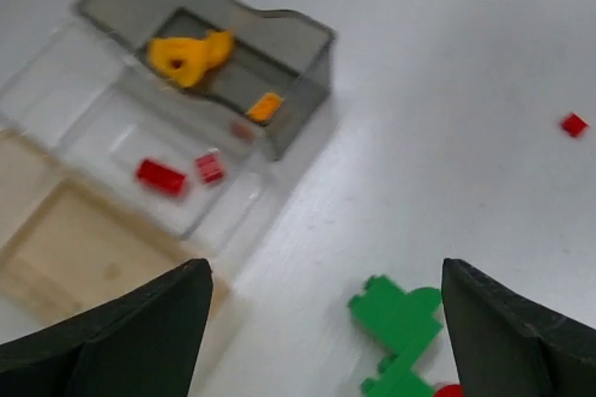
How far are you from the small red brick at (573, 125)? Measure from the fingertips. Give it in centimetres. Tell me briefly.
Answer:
27.4 centimetres, roughly.
